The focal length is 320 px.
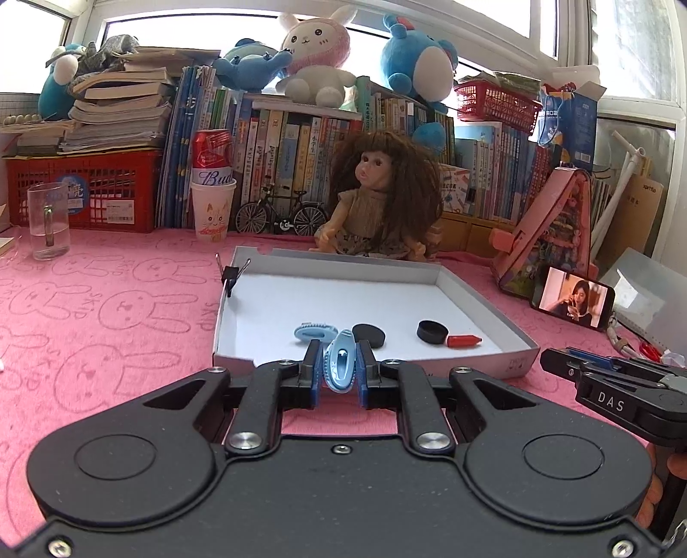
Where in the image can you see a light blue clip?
(340, 366)

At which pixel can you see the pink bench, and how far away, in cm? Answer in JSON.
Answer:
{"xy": [107, 309], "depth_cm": 26.1}

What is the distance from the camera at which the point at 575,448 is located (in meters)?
0.047

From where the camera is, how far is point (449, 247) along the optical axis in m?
0.653

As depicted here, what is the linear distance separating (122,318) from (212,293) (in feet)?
0.361

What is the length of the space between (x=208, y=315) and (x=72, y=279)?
0.664 ft

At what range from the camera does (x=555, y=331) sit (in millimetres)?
398

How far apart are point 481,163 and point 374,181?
294 millimetres

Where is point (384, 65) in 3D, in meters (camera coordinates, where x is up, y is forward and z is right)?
(0.435, 0.574, 0.090)

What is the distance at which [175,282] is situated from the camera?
0.346m

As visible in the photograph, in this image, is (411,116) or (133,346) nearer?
(133,346)

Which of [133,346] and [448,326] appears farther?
[448,326]

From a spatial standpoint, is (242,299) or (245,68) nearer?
(242,299)

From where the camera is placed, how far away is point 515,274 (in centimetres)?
49.3

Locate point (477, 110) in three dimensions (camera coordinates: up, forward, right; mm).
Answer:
(372, 630, 315)

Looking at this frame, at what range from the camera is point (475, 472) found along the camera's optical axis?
0.047 meters

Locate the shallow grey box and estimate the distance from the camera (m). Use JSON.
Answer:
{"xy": [481, 300], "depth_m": 0.379}

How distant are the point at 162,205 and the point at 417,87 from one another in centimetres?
56.1

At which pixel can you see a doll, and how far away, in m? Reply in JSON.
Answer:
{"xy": [382, 201], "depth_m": 0.512}

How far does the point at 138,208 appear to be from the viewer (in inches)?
18.59

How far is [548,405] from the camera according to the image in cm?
6.4
